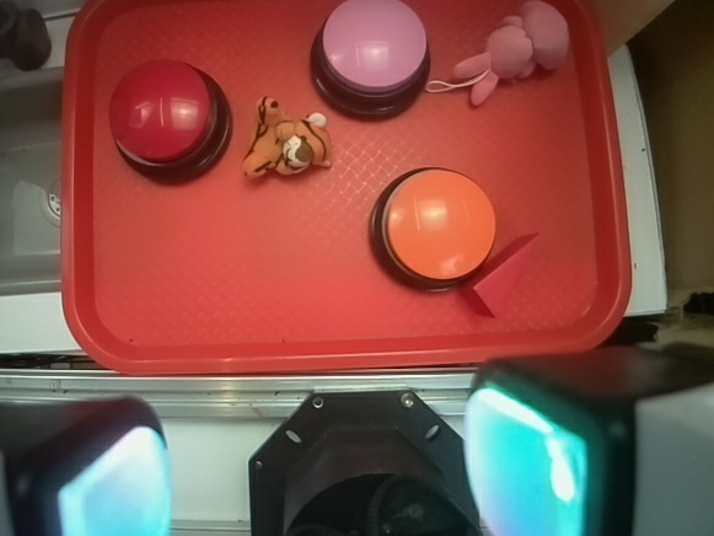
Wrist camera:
Question: i need the depth for the spot at pixel [542, 185]
Measure in cm.
Answer: 31.3 cm

Question: Depth to the spot at pixel [140, 164], please. Measure in cm.
Answer: 27.3 cm

Question: Find the depth of the spot at pixel [675, 326]. Measure in cm.
Answer: 31.5 cm

Question: Estimate the depth separation of the spot at pixel [604, 74] relative to the spot at pixel [101, 364]. Measure in cm.
Answer: 4.8 cm

Question: Depth of the spot at pixel [685, 157] from the viewer? Measure in cm.
Answer: 30.7 cm

Question: How far from the camera would you say the spot at pixel [269, 87] is? Measure in cm.
Answer: 30.0 cm

Question: Work out how far the spot at pixel [675, 326] is from the spot at pixel [140, 164]. Measure in cm.
Answer: 42.1 cm

